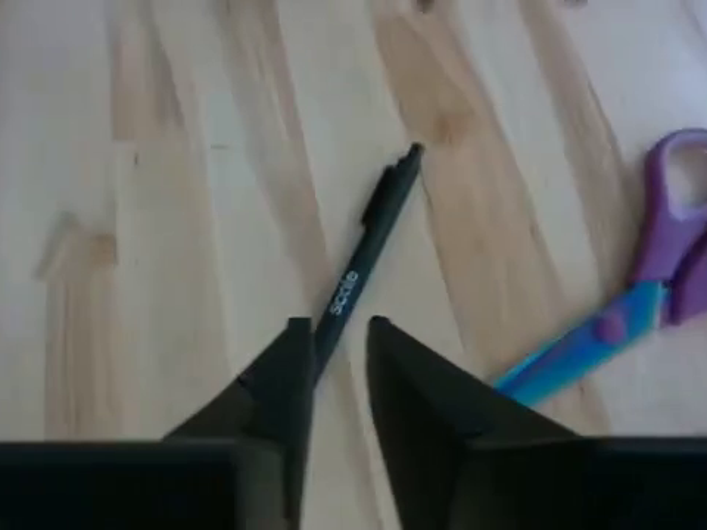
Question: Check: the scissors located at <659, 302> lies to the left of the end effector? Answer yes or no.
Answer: No.

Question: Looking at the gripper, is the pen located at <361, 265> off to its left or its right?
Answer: right

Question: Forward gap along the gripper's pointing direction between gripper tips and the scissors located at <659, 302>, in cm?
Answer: 6.3

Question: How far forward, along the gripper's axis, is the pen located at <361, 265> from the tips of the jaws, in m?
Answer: 0.081

